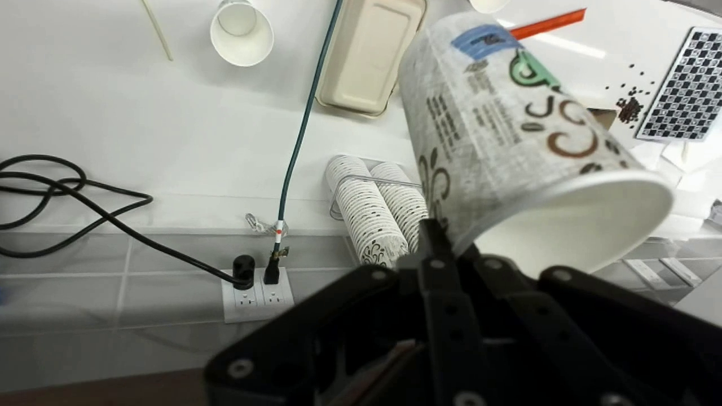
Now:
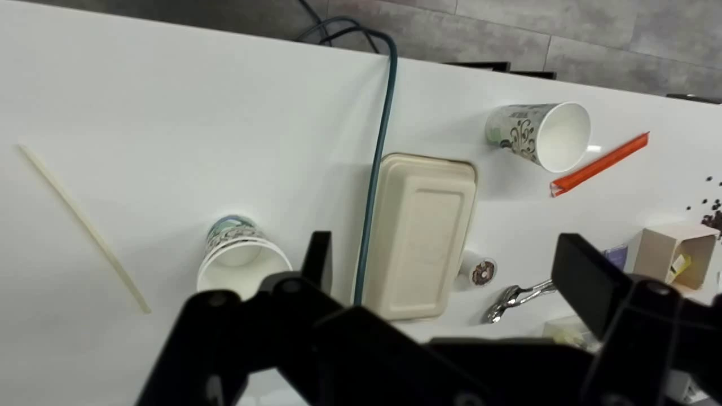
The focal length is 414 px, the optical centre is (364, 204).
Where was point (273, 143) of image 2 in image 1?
out of view
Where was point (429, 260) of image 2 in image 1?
[376, 64]
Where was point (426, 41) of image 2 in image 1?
out of view
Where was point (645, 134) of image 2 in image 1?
[582, 10]
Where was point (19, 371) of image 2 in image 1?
[83, 79]
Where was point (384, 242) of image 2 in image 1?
[345, 42]
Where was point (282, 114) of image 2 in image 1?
out of view
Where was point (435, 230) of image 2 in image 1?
[384, 41]
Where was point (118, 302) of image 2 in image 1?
[151, 46]
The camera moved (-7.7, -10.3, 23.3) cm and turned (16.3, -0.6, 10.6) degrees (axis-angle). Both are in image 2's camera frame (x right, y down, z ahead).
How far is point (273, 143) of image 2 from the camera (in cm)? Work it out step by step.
In image 1: out of view, so can't triangulate
Estimated depth ≈ 47.5 cm
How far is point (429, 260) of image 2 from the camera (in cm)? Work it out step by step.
In image 1: (376, 64)
Lens distortion: small
With the camera's turn undone = (376, 64) rotated by (-16.3, 0.6, -10.6) degrees = (366, 186)
Parallax in y = 186 − 260 = -74 px
Pixels from centre = 186 − 204 = -18 px
Depth = (focal length × move down − pixels from centre × move ahead) ÷ parallax = (414 × (-10.3) − (-18) × 23.3) ÷ (-74) = (-4264.2 − (-419.4)) ÷ (-74) = -3844.8 ÷ (-74) = 52.0 cm
